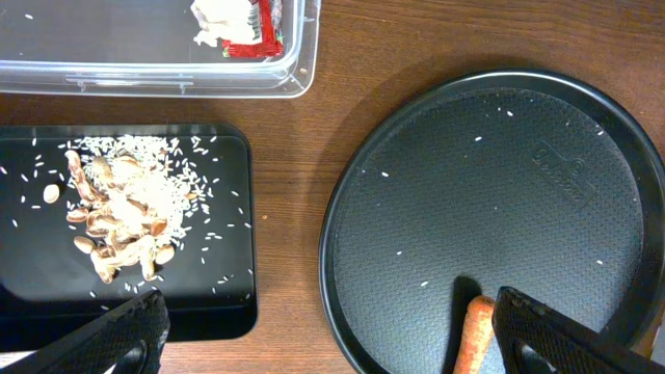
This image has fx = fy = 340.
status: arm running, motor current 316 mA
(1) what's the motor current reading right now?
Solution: the motor current is 316 mA.
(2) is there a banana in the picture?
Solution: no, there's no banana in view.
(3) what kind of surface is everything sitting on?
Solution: a brown wood-grain surface
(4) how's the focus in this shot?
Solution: mostly sharp and clear
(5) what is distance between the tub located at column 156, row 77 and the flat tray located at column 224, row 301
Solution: Around 21.6 centimetres, point to point.
